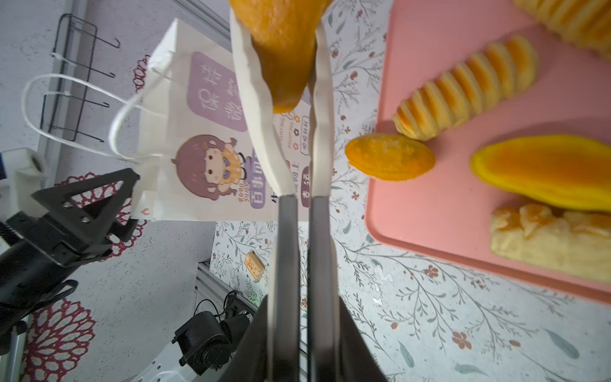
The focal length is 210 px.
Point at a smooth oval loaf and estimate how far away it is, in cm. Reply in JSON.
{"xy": [544, 173], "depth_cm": 19.5}
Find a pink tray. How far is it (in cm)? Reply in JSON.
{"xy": [427, 215], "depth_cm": 28.8}
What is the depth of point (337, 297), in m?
0.065
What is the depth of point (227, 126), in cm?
28.1
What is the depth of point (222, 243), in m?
0.634
